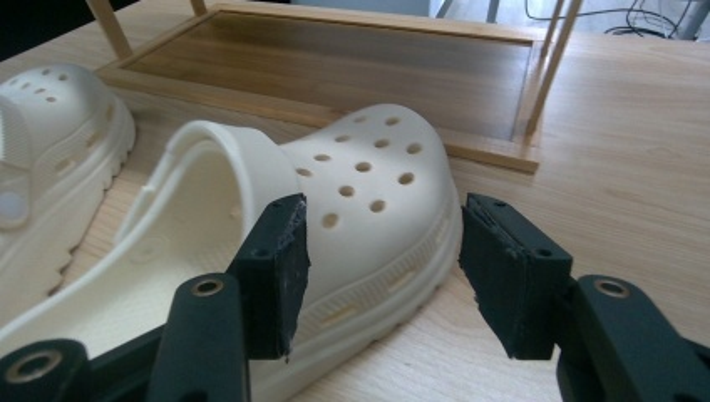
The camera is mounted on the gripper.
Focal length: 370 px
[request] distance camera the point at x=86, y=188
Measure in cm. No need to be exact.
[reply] 26
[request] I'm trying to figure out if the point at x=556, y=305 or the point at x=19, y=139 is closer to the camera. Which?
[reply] point at x=556, y=305
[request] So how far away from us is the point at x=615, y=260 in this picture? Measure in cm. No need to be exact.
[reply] 21
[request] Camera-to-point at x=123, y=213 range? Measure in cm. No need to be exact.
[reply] 26
